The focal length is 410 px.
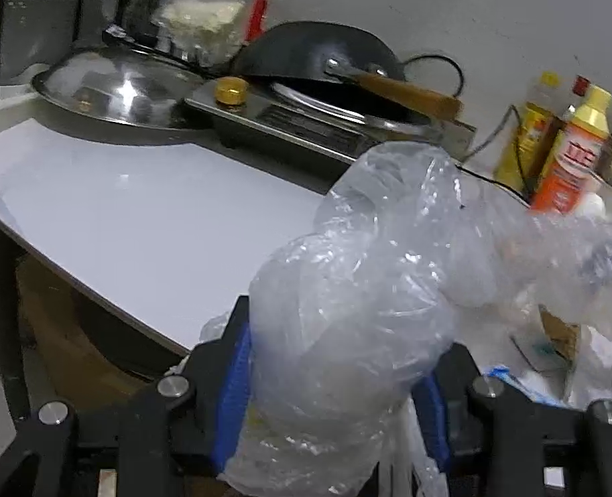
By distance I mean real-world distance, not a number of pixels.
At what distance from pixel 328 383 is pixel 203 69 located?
0.679 metres

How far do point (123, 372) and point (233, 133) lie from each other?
0.339 meters

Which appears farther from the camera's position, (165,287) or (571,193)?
(571,193)

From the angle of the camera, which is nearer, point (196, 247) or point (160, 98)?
point (196, 247)

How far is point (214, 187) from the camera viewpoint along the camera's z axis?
0.443 metres

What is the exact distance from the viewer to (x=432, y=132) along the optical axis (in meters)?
0.550

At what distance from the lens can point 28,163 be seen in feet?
1.242

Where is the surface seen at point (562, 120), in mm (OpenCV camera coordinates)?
(474, -225, 630)

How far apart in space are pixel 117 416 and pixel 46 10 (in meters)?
1.107

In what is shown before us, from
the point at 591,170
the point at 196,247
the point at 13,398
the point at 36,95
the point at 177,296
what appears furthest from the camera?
the point at 13,398

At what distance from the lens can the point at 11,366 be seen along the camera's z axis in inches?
18.84

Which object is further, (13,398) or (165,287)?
(13,398)

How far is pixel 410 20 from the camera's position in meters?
0.716

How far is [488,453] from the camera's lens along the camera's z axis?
2.49 inches

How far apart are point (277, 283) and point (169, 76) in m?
0.520

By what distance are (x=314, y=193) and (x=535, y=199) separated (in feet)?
0.905

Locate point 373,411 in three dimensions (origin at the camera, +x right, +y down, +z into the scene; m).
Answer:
(0.017, 0.042, 0.099)

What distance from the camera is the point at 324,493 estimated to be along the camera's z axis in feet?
0.380

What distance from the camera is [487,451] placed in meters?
0.064

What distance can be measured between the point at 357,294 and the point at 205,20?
2.243ft

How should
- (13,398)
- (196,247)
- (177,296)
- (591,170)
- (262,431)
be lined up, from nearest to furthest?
(262,431), (177,296), (196,247), (591,170), (13,398)

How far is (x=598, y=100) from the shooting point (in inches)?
14.27

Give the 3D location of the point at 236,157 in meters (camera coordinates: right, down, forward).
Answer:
(-0.091, -0.118, 0.526)
